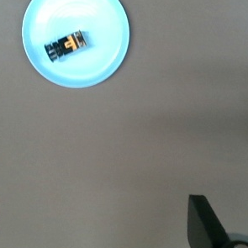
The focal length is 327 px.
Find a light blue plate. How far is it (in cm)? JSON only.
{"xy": [93, 10], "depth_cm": 55.9}
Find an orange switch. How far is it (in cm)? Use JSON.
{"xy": [67, 45], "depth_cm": 54.2}
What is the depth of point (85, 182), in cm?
62.4
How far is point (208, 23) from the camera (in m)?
0.562
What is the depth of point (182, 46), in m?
0.571
